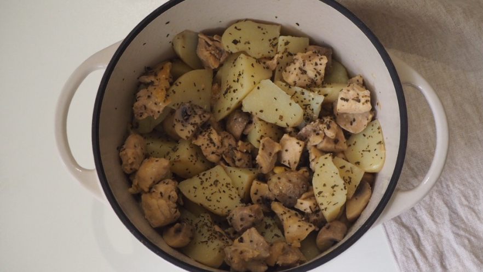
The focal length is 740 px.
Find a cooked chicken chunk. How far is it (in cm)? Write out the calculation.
Location: (153, 96)
Endpoints: (139, 119), (171, 64)
Apparent span = √((171 - 139)² + (119 - 64)²) = 64 px
True span ≈ 5.1 cm
Depth = focal length × true span / apparent span = 740 × 5.1 / 64 = 59.0 cm
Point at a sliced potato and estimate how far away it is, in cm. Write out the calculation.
Location: (328, 187)
Endpoints: (323, 155), (333, 220)
Apparent span = √((333 - 323)² + (220 - 155)²) = 66 px
True span ≈ 5.1 cm
Depth = focal length × true span / apparent span = 740 × 5.1 / 66 = 57.2 cm
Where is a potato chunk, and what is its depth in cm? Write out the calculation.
Location: (212, 191)
Endpoints: (183, 180), (242, 204)
Apparent span = √((242 - 183)² + (204 - 180)²) = 64 px
True span ≈ 5.0 cm
Depth = focal length × true span / apparent span = 740 × 5.0 / 64 = 57.8 cm
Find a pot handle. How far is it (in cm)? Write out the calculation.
Location: (440, 149)
Endpoints: (410, 207), (425, 80)
Apparent span = √((425 - 410)² + (207 - 80)²) = 128 px
True span ≈ 9.3 cm
Depth = focal length × true span / apparent span = 740 × 9.3 / 128 = 53.8 cm
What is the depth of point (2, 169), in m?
0.69
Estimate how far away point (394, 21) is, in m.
0.65
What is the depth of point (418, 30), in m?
0.66
